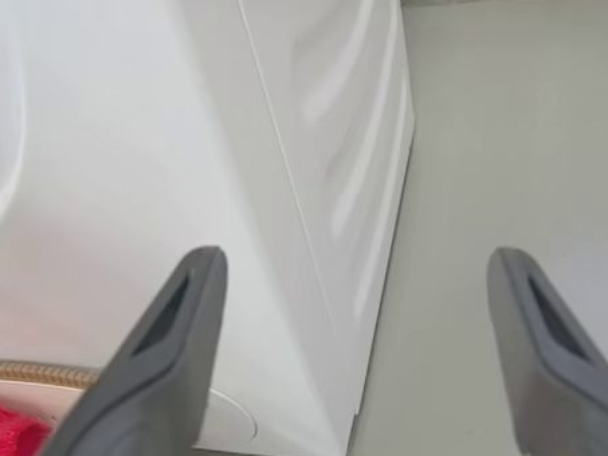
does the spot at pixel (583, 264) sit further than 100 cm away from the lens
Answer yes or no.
no
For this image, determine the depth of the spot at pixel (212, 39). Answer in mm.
266
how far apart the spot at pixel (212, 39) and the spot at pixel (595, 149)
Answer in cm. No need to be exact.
55
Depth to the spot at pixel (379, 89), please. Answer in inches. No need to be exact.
23
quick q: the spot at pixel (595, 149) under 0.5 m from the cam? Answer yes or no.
no
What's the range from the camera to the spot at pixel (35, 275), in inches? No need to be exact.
15
